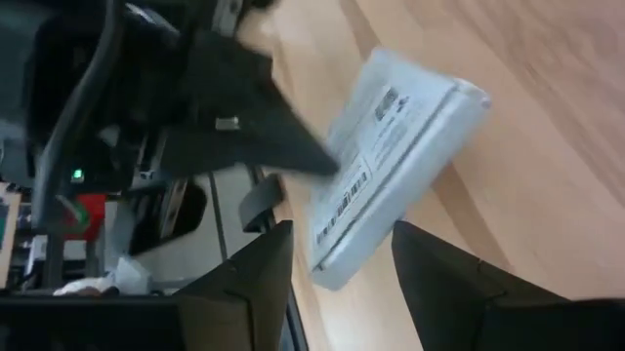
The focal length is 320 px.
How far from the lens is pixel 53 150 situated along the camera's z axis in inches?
4.91

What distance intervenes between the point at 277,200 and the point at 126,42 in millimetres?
158

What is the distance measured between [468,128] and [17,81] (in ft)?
0.507

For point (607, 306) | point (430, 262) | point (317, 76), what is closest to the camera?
point (607, 306)

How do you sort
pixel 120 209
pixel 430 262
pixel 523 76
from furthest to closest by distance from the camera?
1. pixel 120 209
2. pixel 523 76
3. pixel 430 262

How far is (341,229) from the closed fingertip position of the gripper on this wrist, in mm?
14

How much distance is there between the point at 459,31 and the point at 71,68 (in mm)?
184

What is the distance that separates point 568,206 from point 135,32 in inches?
7.50

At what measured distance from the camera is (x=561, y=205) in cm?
12.8

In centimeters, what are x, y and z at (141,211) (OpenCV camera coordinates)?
(-9.4, 1.8, 17.2)

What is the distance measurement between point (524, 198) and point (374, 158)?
0.242 ft

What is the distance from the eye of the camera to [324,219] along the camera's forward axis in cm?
13.9

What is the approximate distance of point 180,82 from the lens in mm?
139

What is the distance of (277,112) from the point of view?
0.148 metres

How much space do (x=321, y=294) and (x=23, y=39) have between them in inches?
7.79

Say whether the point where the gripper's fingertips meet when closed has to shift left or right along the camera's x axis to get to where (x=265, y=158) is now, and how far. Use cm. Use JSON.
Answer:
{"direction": "left", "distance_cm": 3.3}

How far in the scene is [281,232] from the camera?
3.63 inches

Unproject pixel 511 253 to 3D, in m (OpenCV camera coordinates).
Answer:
(0.088, 0.034, 0.139)

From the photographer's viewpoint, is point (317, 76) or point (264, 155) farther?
point (317, 76)

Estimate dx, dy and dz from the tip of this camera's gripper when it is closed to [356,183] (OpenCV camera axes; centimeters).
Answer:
(0.7, -1.6, 1.7)

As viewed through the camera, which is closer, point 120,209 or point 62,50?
point 62,50

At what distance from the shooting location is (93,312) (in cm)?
3.5

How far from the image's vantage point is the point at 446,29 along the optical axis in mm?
175

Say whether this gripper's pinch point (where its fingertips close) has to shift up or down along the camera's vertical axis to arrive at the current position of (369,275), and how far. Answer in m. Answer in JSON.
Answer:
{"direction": "down", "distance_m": 0.041}

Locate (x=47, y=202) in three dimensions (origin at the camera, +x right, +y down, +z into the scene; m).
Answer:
(-0.111, 0.010, 0.130)

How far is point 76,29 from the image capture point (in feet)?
0.393

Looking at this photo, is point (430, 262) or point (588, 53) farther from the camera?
point (588, 53)
